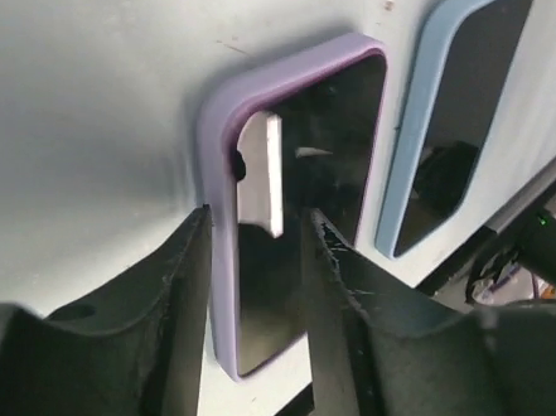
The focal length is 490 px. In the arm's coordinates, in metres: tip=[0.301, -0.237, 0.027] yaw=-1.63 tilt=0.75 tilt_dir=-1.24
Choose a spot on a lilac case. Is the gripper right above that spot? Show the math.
Lilac case: at (259, 88)
Going straight down, the gripper lands at: (239, 207)
Error right in the picture ≈ 0.011 m
Error up in the picture ≈ 0.037 m
Picture right, in the arm's axes = (cos(yaw), sin(yaw)) = (cos(-1.63), sin(-1.63)) = (-0.059, -0.998)
Picture up, in the arm's axes = (-sin(yaw), cos(yaw)) = (0.998, -0.059)
Move = error right · picture right + error up · picture up = 0.011 · (-0.059, -0.998) + 0.037 · (0.998, -0.059) = (0.036, -0.013) m
New position = tip + move = (0.301, -0.237) + (0.036, -0.013) = (0.337, -0.250) m
Distance to move = √(0.036² + (-0.013)²) = 0.038 m
Lined up (within 0.02 m)? 0.038 ≥ 0.02, so no
